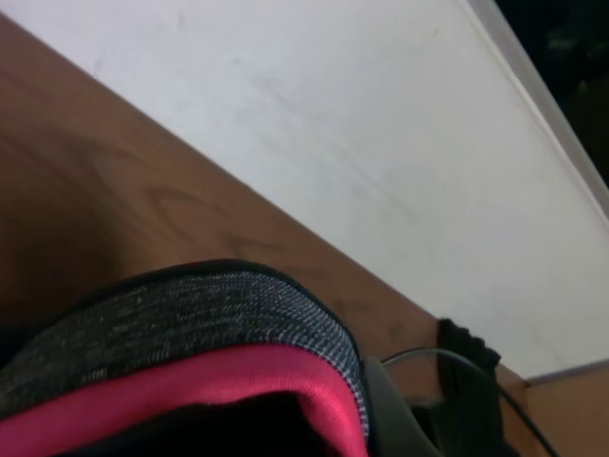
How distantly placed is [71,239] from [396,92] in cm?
36.8

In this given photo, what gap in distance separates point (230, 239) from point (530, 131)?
401 millimetres

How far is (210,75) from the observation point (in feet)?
1.586

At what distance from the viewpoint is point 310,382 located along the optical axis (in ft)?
0.237

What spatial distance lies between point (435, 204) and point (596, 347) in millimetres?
633

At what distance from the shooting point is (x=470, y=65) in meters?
0.443

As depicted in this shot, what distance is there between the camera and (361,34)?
1.417ft

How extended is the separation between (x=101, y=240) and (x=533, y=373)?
3.388 feet

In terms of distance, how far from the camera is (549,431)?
3.030 ft

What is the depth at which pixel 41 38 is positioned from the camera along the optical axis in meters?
0.471

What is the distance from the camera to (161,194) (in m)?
0.497

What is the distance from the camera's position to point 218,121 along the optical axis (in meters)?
0.531

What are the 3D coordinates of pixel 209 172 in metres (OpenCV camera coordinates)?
(-0.123, -0.074, 0.567)

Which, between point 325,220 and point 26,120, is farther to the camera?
point 325,220

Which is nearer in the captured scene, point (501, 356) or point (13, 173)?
point (13, 173)

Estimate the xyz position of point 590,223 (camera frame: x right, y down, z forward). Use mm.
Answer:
(442, -7, 604)

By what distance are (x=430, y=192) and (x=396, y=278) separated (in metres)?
0.215

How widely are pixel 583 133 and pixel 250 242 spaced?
468mm

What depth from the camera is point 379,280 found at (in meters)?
0.752

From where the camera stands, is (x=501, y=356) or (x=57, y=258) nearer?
(x=57, y=258)

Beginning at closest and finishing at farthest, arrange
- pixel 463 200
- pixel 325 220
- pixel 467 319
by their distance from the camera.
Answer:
pixel 463 200 < pixel 325 220 < pixel 467 319

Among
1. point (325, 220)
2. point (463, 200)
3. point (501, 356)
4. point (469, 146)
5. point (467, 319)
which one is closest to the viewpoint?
point (469, 146)

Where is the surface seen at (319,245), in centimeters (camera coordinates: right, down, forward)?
(2.5, 2.7, 66.6)
